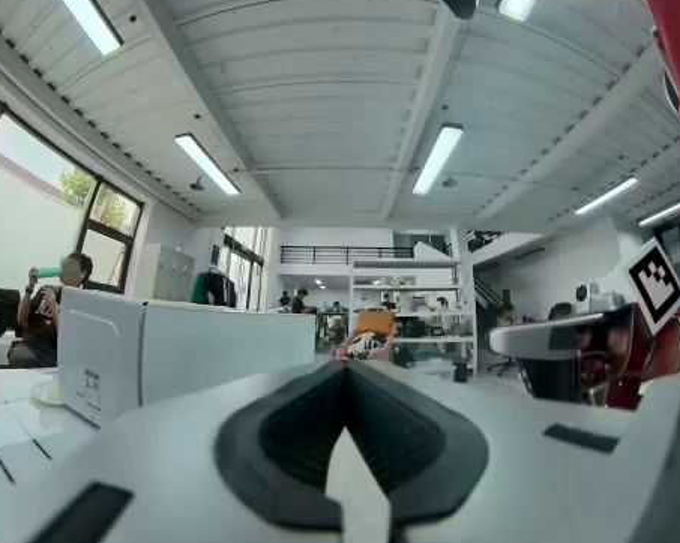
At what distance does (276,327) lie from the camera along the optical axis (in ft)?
1.496

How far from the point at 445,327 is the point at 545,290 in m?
3.223

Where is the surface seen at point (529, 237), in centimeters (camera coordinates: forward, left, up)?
(400.3, -407.0, 65.0)

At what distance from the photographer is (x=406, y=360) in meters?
3.266

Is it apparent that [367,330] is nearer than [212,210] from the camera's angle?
Yes

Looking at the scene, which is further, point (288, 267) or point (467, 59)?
point (288, 267)

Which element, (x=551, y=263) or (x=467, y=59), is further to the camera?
(x=551, y=263)

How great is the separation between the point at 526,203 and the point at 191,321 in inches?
178.88

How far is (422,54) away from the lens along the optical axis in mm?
1204

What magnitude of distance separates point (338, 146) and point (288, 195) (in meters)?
1.416

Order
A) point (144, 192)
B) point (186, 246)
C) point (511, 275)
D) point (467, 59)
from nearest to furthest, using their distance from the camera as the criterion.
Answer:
point (467, 59)
point (144, 192)
point (186, 246)
point (511, 275)

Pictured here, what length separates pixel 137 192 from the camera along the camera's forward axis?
260.2 cm

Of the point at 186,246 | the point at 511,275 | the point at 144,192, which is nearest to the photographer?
the point at 144,192

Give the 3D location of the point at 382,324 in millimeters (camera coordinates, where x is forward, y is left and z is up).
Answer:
(3033, -567, -729)

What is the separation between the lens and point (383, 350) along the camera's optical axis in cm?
277.3

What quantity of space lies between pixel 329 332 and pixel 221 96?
4758mm

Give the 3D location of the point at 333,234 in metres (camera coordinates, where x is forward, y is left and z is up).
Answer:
(5.543, 0.150, 0.911)

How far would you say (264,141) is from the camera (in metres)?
2.226

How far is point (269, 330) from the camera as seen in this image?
0.440 meters

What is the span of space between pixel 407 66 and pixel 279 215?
9.830ft

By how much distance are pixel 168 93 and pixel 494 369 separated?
5.740 m

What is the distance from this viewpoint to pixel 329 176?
2.931 m

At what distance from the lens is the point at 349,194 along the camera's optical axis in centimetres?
341.4
